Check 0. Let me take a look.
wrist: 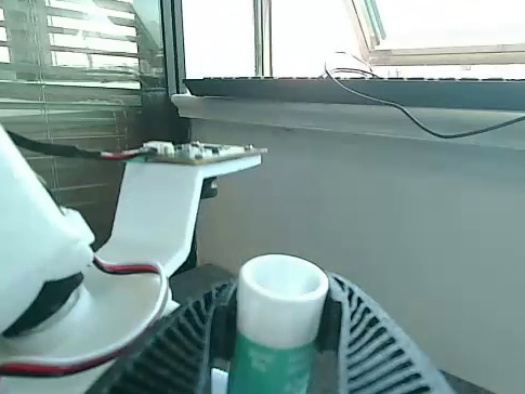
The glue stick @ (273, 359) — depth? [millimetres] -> 115
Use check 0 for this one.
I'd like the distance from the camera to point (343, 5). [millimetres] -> 948
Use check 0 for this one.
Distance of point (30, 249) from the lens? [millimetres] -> 122
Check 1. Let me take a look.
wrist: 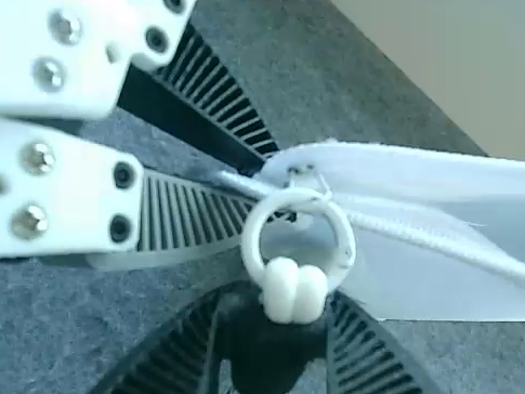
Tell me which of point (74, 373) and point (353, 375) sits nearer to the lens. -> point (353, 375)
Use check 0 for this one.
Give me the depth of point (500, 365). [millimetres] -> 438
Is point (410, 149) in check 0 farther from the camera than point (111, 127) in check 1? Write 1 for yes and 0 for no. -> 1
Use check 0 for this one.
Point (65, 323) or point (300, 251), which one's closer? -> point (65, 323)
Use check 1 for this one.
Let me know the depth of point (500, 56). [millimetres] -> 437
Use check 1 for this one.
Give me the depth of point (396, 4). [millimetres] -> 472
